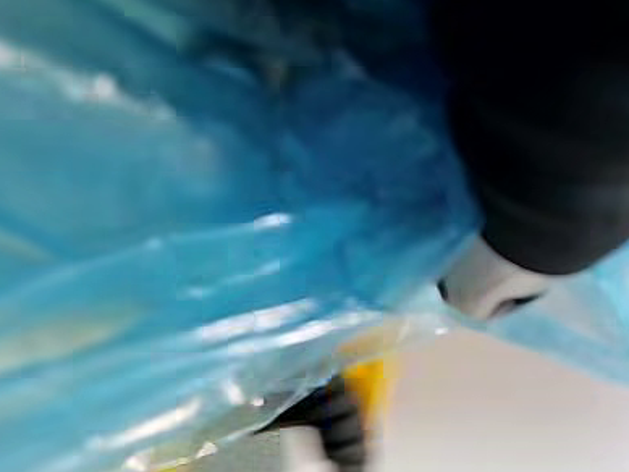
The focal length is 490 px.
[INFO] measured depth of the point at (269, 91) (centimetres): 8
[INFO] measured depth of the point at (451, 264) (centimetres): 8
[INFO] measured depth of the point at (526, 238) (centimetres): 7
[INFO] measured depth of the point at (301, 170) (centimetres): 8
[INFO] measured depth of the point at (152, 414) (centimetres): 11
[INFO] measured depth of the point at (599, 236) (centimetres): 6
